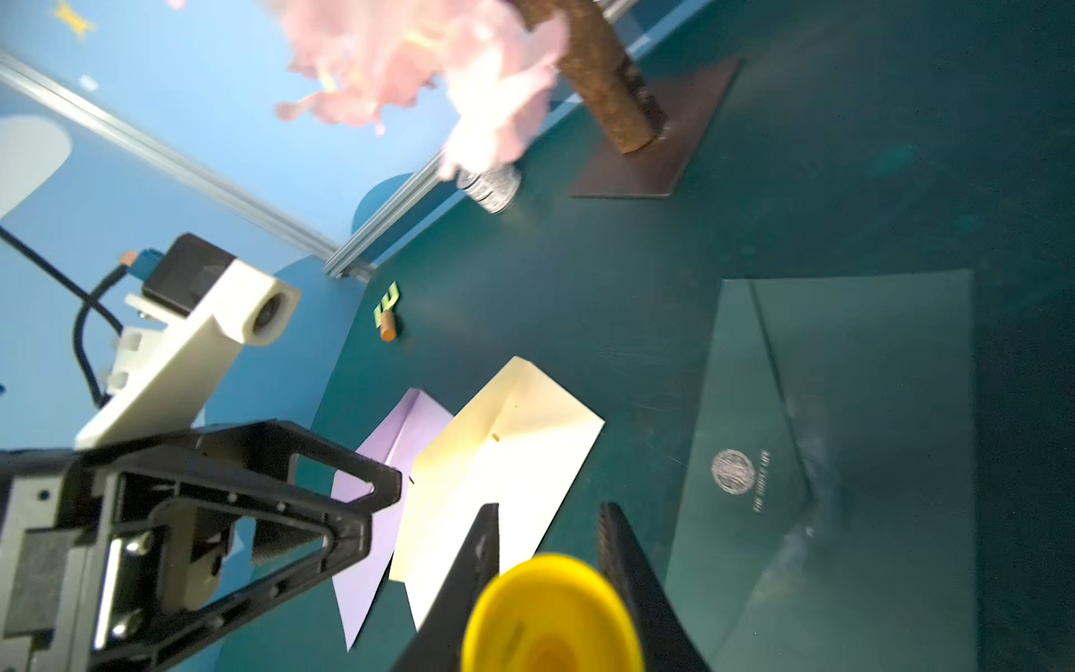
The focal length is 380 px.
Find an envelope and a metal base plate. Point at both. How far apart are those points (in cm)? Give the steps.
Envelope: pixel (509, 453), depth: about 32.7 cm
Metal base plate: pixel (644, 173), depth: about 36.8 cm
Gap across the image: about 27.3 cm
Depth gap = 36.8 - 32.7 = 4.1 cm
Straight-line distance = sqrt(gap across the image^2 + depth gap^2) = sqrt(27.3^2 + 4.1^2) = 27.6 cm
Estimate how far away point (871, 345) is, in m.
0.19
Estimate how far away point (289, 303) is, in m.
0.19
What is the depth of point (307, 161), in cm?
71.6
